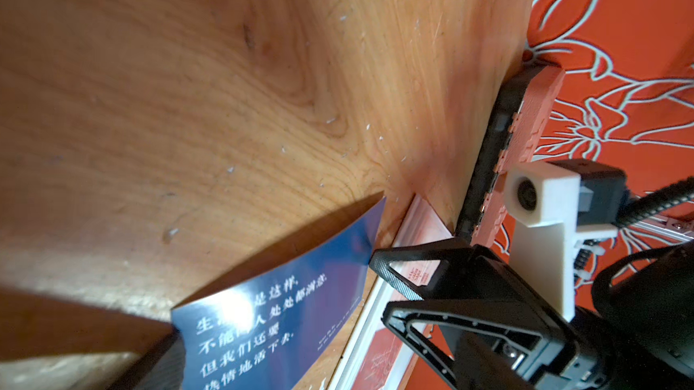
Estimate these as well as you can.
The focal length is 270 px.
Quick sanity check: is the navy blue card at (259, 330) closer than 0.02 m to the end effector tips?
No.
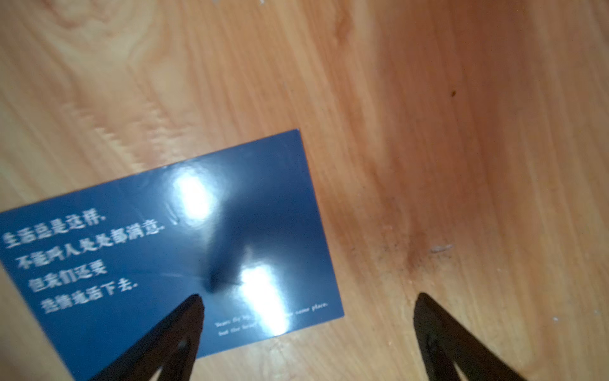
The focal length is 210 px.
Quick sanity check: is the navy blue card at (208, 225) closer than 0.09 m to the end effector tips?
Yes.
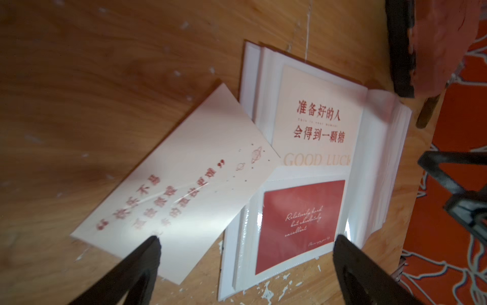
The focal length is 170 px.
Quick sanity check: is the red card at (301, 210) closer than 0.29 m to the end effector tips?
Yes.
